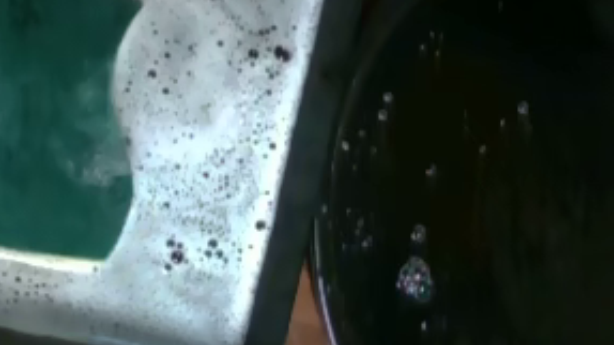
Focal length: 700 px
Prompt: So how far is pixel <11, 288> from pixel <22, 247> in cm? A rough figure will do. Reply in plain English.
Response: The segment joining pixel <11, 288> and pixel <22, 247> has a length of 3 cm.

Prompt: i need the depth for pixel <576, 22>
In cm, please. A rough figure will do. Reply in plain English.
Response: Pixel <576, 22> lies at roughly 42 cm from the camera.

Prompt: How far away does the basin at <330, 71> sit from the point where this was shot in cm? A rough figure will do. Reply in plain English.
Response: Looking through the camera, the basin at <330, 71> is about 35 cm away.

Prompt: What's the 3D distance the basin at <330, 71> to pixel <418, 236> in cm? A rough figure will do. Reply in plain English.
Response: The real-world distance between the basin at <330, 71> and pixel <418, 236> is approximately 10 cm.

